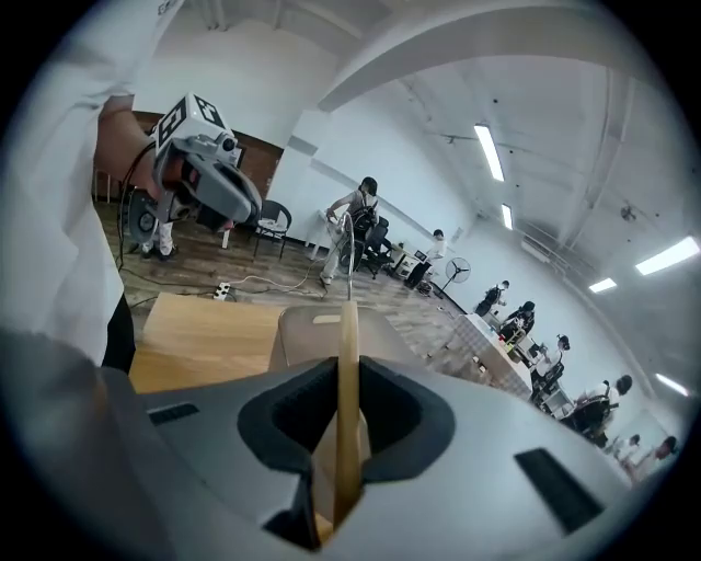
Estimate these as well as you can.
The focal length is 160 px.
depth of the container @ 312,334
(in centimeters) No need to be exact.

roughly 26 cm

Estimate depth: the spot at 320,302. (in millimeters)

roughly 1917 mm

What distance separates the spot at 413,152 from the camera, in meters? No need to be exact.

roughly 2.49 m

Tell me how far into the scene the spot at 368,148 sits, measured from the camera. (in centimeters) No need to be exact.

roughly 221 cm

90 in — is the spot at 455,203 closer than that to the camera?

no

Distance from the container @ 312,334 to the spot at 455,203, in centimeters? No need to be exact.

roughly 484 cm

